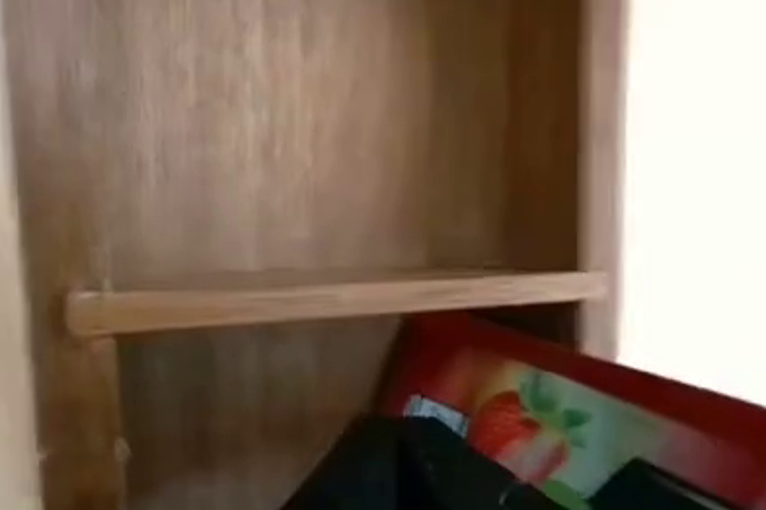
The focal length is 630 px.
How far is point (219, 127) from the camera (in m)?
0.109
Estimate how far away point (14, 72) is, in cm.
9.5
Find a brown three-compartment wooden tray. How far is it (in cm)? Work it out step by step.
Location: (316, 135)
Opposite edges: (26, 262), (612, 262)
Span in the image = 612 − 26 = 586 px
Physical span ≈ 9.7 cm
Depth = focal length × physical span ÷ span in the image = 630 × 9.7 ÷ 586 = 10.4 cm
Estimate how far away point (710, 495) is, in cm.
7.9
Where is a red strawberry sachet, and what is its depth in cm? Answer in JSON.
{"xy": [702, 473], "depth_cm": 8.0}
